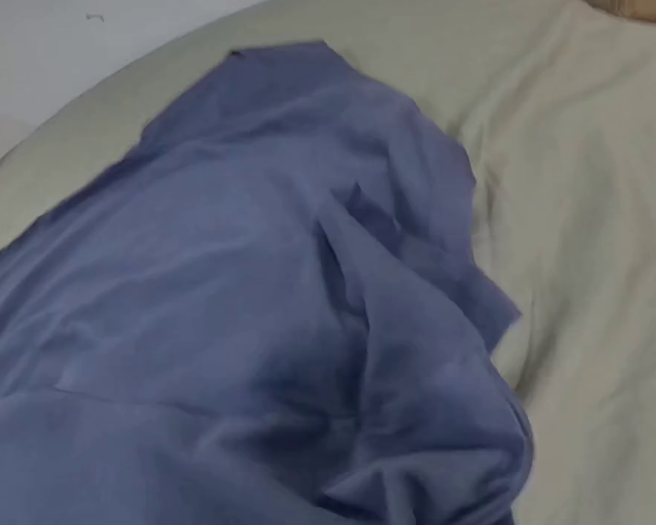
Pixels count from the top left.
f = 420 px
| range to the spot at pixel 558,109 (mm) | 240 |
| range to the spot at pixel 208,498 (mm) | 147 |
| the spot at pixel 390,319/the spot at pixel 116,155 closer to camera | spot at pixel 390,319 |
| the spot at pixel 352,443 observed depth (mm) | 147 |
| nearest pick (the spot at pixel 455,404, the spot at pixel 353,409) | spot at pixel 455,404 |
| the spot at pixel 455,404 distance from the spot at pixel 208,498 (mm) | 105 |
